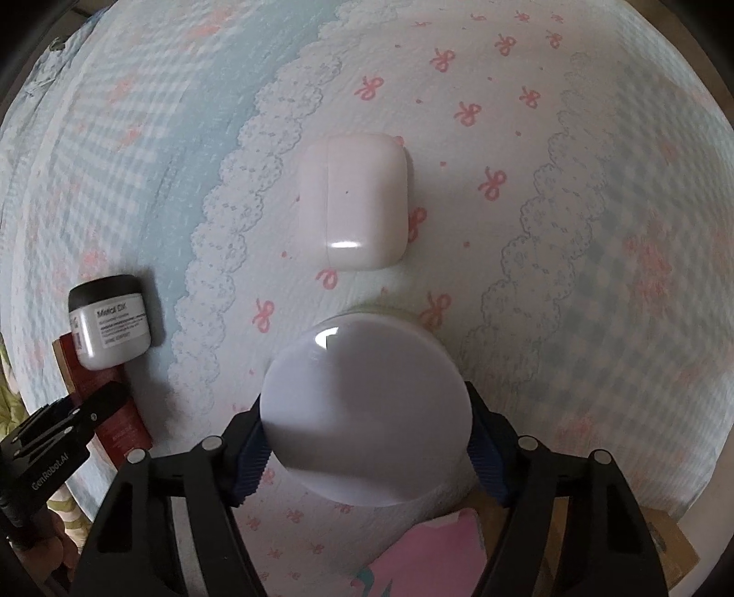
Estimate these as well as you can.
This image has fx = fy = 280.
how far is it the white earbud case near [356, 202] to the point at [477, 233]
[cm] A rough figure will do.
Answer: 5
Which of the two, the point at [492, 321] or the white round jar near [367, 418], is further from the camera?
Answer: point at [492, 321]
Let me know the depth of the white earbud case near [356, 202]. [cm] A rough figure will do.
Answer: 10
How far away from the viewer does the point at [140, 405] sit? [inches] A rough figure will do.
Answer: 5
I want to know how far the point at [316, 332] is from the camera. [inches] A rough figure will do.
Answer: 3
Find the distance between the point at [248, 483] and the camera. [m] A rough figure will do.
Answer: 0.07
